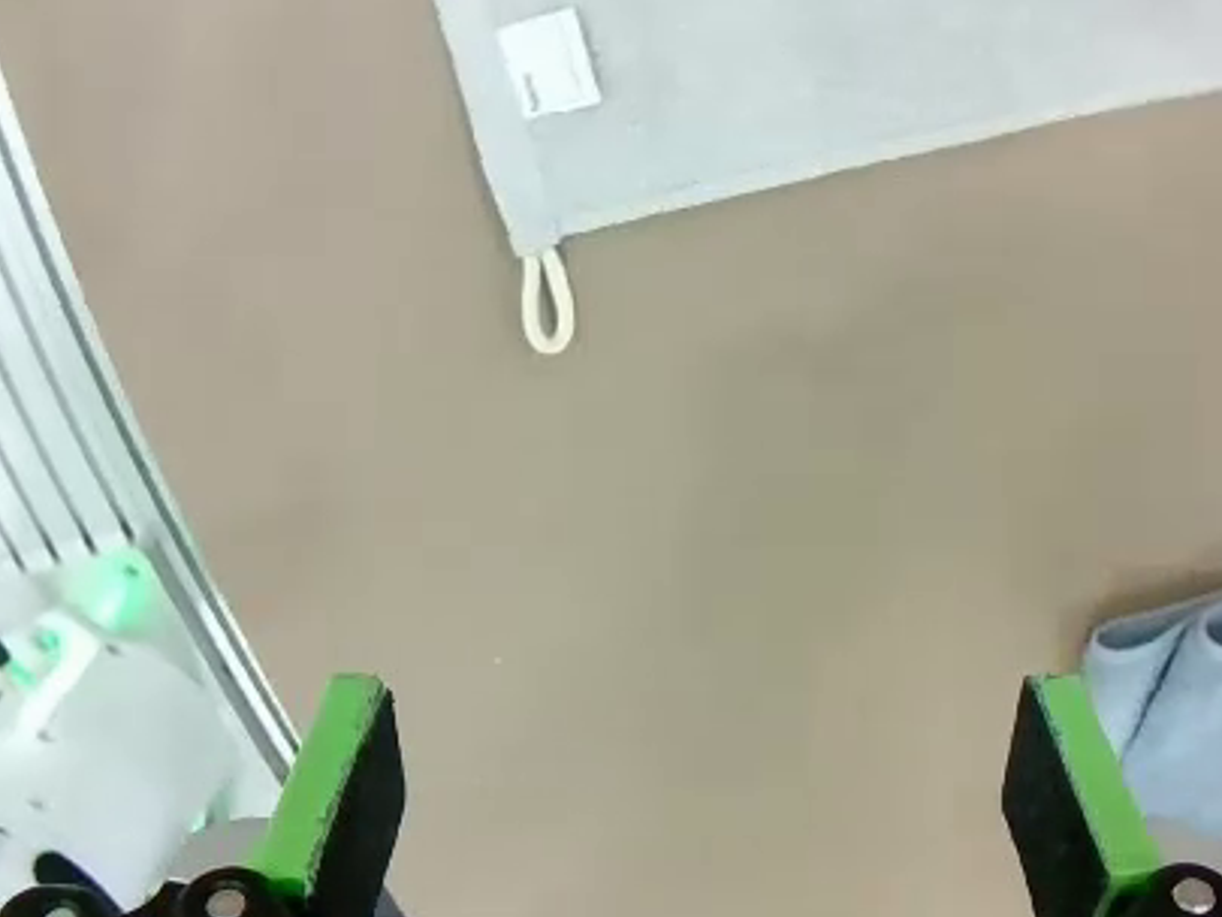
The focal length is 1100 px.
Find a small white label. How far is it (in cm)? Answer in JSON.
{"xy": [547, 58], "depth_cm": 33.6}
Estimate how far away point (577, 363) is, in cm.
38.3
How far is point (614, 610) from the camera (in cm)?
42.9
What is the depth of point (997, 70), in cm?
33.7
